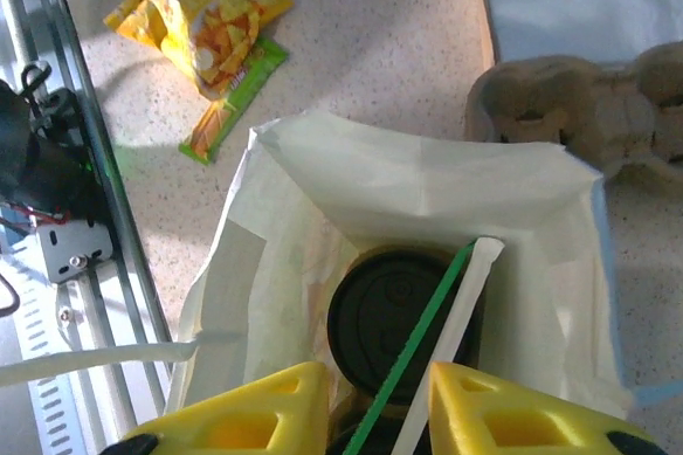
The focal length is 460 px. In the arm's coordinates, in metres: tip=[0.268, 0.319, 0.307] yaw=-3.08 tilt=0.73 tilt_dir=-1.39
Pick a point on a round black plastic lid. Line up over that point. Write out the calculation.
Round black plastic lid: at (378, 303)
Going straight down, the gripper lands at: (408, 356)
Offset right in the image ≈ -0.017 m
Offset up in the image ≈ 0.029 m
Image right, in the arm's axes = (cos(yaw), sin(yaw)) = (cos(-3.08), sin(-3.08)) = (-0.998, -0.062)
Image up, in the arm's axes = (-sin(yaw), cos(yaw)) = (0.062, -0.998)
Move = offset right × image right + offset up × image up = -0.017 × (-0.998, -0.062) + 0.029 × (0.062, -0.998) = (0.019, -0.028) m
Target = tip + move = (0.268, 0.319) + (0.019, -0.028) = (0.287, 0.291) m
Length of the move = √(0.019² + (-0.028)²) = 0.034 m
Lined up before moving (within 0.02 m)? 0.034 ≥ 0.02, so no
